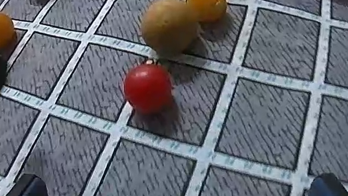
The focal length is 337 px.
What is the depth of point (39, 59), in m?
0.17
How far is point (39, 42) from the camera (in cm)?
17.6
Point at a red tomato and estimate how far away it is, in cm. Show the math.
Location: (147, 88)
Endpoints: (137, 65), (160, 112)
Size in the image = √((160 − 137)² + (112 − 65)²) = 52 px
Physical size ≈ 2.1 cm
Depth = focal length × physical size ÷ size in the image = 337 × 2.1 ÷ 52 = 13.6 cm
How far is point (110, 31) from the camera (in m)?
0.17
